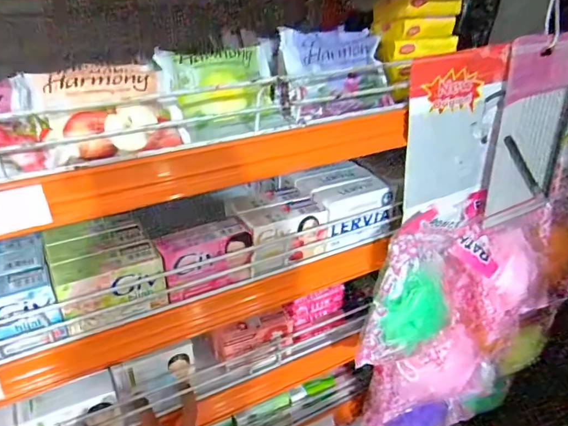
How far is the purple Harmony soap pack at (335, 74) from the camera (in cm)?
41.0
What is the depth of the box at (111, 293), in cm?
38.4
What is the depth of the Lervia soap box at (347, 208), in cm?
48.8
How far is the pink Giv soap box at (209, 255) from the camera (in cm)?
42.1
